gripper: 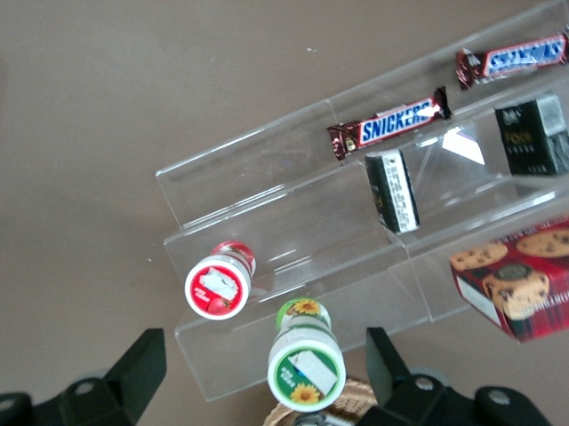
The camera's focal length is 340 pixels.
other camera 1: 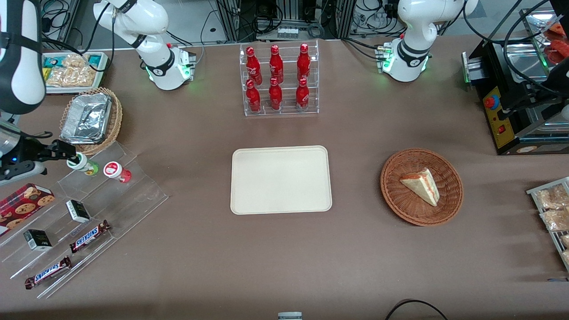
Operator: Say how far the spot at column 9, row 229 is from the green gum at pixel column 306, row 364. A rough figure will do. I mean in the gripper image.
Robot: Roughly 0.47 m in a straight line.
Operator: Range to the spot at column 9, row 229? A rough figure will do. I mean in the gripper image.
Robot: That's 0.47 m.
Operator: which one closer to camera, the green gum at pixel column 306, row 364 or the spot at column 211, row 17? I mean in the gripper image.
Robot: The green gum at pixel column 306, row 364 is nearer the lens.
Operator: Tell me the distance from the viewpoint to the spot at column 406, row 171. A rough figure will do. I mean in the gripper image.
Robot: The spot at column 406, row 171 sits about 0.31 m away.
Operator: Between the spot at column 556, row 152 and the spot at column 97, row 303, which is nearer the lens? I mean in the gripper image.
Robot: The spot at column 556, row 152 is closer.
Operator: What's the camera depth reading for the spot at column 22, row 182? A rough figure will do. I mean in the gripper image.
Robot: Its depth is about 0.46 m.
